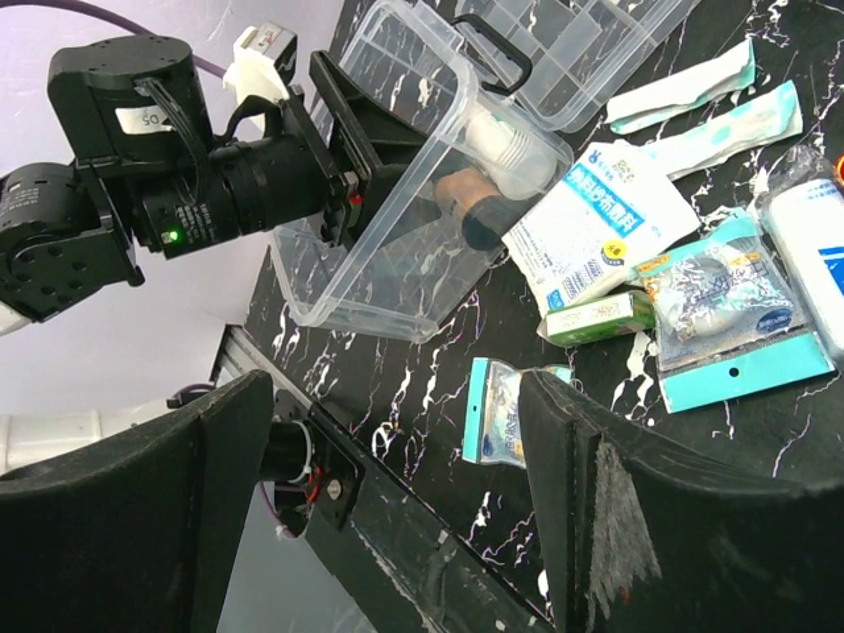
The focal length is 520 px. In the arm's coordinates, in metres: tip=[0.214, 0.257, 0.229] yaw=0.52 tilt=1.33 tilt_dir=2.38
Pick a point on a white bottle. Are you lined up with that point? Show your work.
White bottle: pixel (805, 218)
Where the gripper would land if lowered vertically: (695, 428)
Error right in the image ≈ 0.077 m
Error up in the image ≈ 0.088 m
Image right, in the arm's axes = (cos(yaw), sin(yaw)) = (cos(0.52), sin(0.52)) = (0.868, 0.497)
Image up, in the arm's axes = (-sin(yaw), cos(yaw)) = (-0.497, 0.868)
Move = error right × image right + error up × image up = 0.077 × (0.868, 0.497) + 0.088 × (-0.497, 0.868) = (0.023, 0.115) m
New position = tip + move = (0.214, 0.257) + (0.023, 0.115) = (0.237, 0.372) m
Length of the move = √(0.023² + 0.115²) = 0.117 m
Lined up (within 0.02 m)? 0.117 ≥ 0.02, so no
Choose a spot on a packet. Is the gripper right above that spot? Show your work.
Packet: pixel (491, 431)
Where the gripper would land if lowered vertically: (695, 428)
Error right in the image ≈ -0.137 m
Error up in the image ≈ 0.010 m
Image right, in the arm's axes = (cos(yaw), sin(yaw)) = (cos(0.52), sin(0.52)) = (0.868, 0.497)
Image up, in the arm's axes = (-sin(yaw), cos(yaw)) = (-0.497, 0.868)
Move = error right × image right + error up × image up = -0.137 × (0.868, 0.497) + 0.010 × (-0.497, 0.868) = (-0.124, -0.059) m
New position = tip + move = (0.214, 0.257) + (-0.124, -0.059) = (0.090, 0.198) m
Length of the move = √((-0.124)² + (-0.059)²) = 0.137 m
Lined up (within 0.02 m)? 0.137 ≥ 0.02, so no
